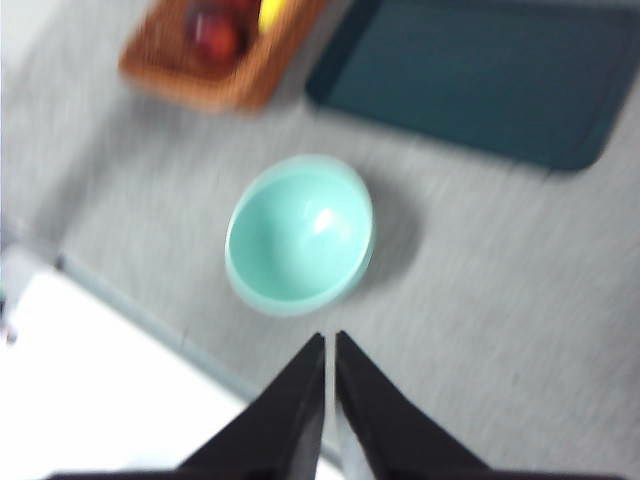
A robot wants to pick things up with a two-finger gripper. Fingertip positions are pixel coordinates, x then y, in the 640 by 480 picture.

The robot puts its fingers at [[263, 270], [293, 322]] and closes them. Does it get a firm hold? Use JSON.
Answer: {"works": false, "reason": "finger_hits_object"}

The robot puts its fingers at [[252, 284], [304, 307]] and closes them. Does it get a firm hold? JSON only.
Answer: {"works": false, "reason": "too_narrow"}

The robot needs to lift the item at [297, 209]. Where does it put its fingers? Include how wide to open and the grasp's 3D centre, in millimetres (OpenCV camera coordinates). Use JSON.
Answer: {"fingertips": [[266, 336], [296, 253]], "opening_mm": 71, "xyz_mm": [-37, 45, 366]}

